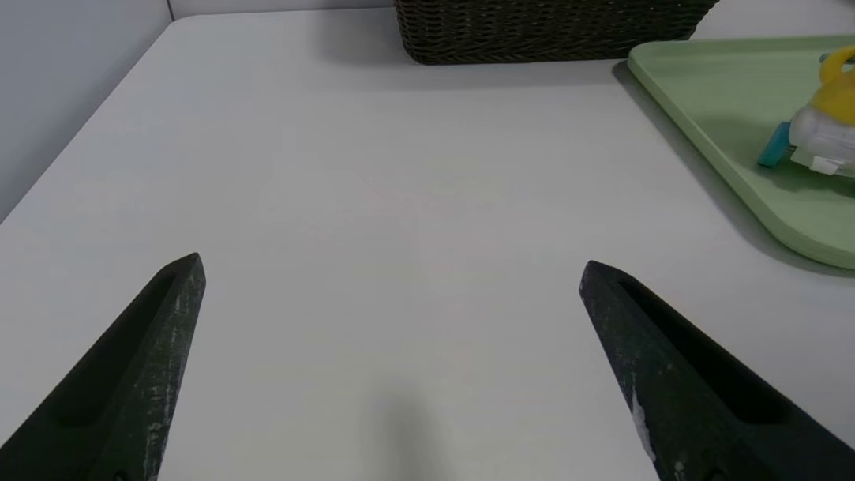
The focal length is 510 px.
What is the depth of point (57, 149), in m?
0.379
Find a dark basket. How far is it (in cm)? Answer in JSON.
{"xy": [456, 30], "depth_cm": 40.2}
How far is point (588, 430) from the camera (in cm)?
18.8
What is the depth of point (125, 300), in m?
0.250
